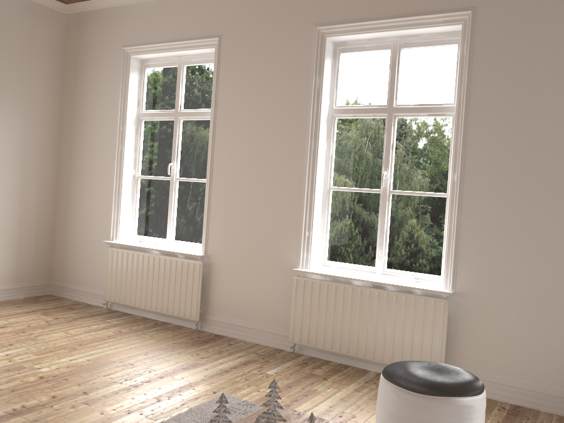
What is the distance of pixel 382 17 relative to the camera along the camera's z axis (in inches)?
162

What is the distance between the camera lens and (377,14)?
4.13 m

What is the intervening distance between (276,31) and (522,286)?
8.95 feet

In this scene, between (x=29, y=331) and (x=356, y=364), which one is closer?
(x=356, y=364)

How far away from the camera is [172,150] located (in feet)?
17.7

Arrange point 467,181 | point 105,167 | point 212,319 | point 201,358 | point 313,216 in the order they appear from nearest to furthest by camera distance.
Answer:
point 467,181, point 201,358, point 313,216, point 212,319, point 105,167

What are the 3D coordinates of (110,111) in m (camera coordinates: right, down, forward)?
(-1.73, -1.01, 5.59)

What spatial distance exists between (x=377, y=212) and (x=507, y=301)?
1161 mm

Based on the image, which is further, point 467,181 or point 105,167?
point 105,167

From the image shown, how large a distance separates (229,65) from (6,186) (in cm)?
259

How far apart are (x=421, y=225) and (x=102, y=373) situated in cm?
247

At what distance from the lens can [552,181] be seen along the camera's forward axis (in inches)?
139

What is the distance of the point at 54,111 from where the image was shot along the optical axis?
5911 mm

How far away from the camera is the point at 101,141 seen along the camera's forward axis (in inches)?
223

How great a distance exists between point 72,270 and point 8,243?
0.68m

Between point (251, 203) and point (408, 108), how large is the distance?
149cm

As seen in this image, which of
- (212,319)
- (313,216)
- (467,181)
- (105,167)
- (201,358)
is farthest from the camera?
(105,167)

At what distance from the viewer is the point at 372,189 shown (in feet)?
14.3

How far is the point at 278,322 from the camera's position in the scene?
179 inches

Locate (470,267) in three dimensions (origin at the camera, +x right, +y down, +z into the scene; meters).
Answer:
(1.28, 0.38, 3.78)

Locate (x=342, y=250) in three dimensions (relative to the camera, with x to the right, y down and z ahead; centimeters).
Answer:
(49, 31, 450)

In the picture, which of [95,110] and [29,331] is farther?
[95,110]

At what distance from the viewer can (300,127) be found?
4462 mm
